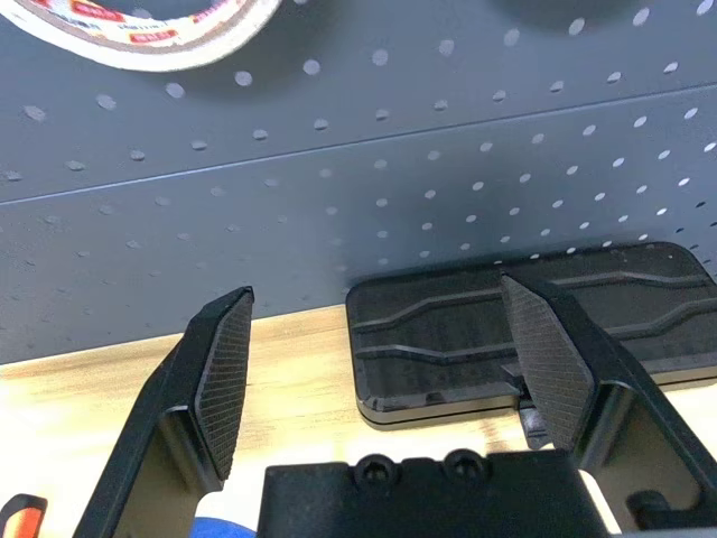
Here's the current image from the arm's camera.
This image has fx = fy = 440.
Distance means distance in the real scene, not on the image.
Based on this photo, what's the distance between the spot at <676, 434> and the spot at <686, 446>? Reply in plain English.
Answer:
The spot at <676, 434> and the spot at <686, 446> are 2 mm apart.
What distance separates the spot at <137, 443> from the spot at <160, 487>? Reply in plain English.
Answer:
From the spot at <137, 443> to the spot at <160, 487> it is 10 mm.
Please report the distance between the lens and the spot at <610, 481>. Reply in plain English.
Answer:
The photo places the spot at <610, 481> at a depth of 82 mm.
What's the z-distance of the spot at <676, 434> from the camera? Reply in plain English.
Answer:
Judging by eye, the spot at <676, 434> is 67 mm from the camera.
